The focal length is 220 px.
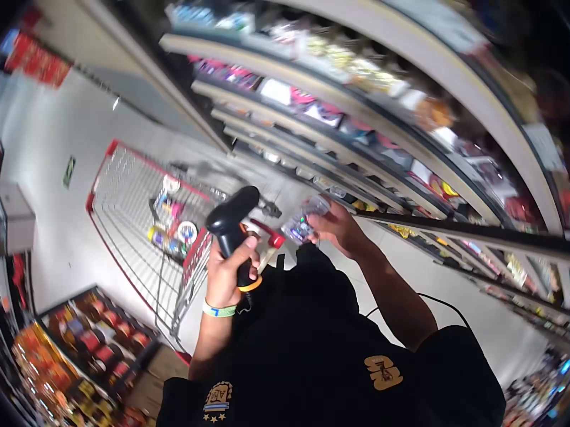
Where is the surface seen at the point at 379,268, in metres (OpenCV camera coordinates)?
(0.169, 0.099, 0.362)

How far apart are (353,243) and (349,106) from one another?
0.237m

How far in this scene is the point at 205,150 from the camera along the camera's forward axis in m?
1.359

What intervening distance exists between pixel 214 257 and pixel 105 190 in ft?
2.873

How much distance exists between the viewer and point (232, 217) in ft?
1.095

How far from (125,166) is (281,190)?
956mm

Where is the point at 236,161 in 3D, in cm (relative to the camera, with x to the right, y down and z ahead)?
(-31.2, -33.7, 136.7)

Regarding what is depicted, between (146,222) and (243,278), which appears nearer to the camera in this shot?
(243,278)

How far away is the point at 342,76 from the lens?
0.980ft

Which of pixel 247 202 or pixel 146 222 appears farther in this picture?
pixel 146 222

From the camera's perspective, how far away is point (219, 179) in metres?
1.370

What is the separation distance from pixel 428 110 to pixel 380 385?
39.1cm

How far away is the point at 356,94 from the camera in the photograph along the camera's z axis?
31.6 centimetres

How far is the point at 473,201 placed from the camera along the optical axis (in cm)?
36.0

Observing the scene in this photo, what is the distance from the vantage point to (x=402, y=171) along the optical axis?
0.543 m

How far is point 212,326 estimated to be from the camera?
1.063 feet

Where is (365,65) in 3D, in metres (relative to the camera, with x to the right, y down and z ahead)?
(0.121, -0.232, 0.269)

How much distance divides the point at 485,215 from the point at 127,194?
1.410 m

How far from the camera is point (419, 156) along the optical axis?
0.353m

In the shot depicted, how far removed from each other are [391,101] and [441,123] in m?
0.100
